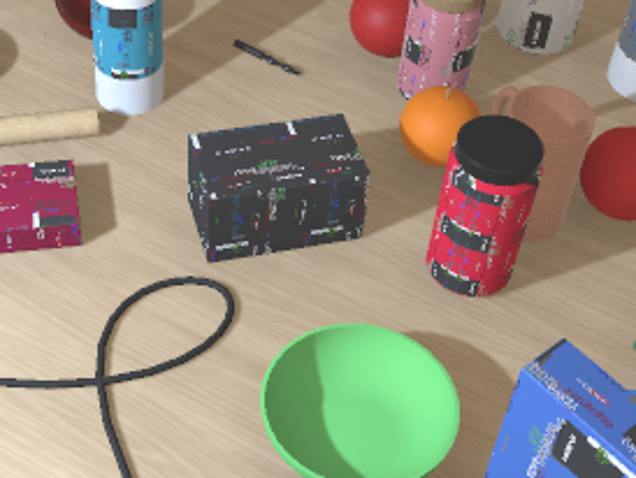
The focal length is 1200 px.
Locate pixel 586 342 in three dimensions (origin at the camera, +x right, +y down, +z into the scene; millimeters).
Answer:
(207, 80, 932)

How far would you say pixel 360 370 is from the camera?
884mm

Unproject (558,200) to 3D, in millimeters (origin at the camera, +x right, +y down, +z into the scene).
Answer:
(193, -31, 969)

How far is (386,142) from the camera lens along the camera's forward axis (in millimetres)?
1068

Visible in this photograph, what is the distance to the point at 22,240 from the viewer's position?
3.070 feet

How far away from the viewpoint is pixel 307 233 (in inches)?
37.85

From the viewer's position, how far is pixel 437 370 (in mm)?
859

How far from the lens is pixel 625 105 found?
1131 mm

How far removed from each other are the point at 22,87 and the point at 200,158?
0.242 metres

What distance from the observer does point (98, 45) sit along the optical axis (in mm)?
1020

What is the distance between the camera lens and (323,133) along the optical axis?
3.153ft

